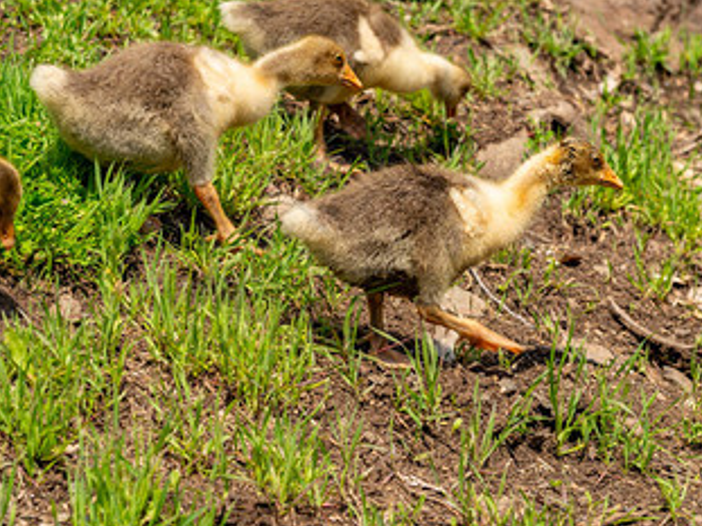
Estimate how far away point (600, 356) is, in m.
5.949
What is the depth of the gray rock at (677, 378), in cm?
598.8
